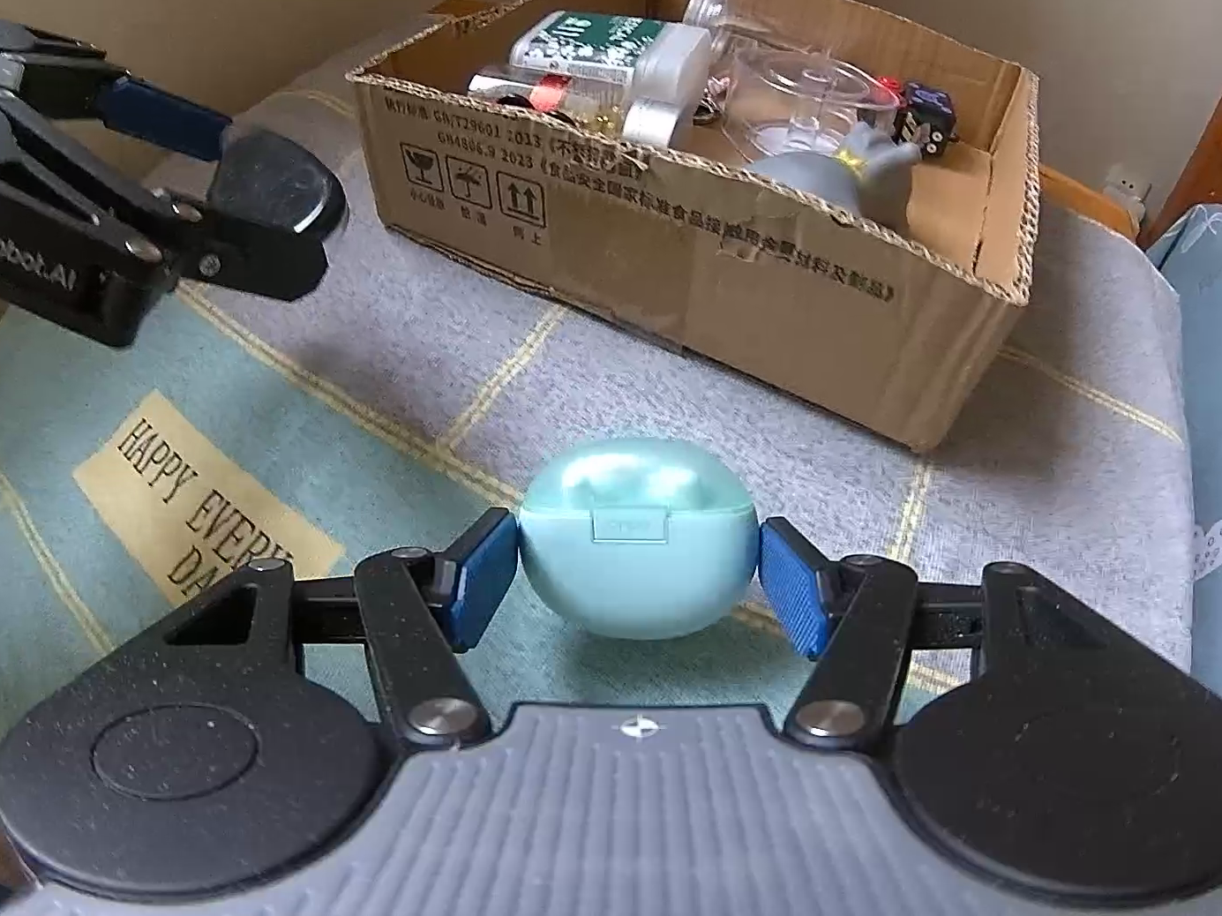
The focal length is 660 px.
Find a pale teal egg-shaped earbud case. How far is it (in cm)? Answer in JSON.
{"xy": [634, 546], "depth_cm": 12.8}
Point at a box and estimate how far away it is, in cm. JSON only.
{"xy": [749, 281], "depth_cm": 19.7}
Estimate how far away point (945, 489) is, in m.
0.209
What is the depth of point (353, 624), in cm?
8.9
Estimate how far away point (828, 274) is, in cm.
17.9
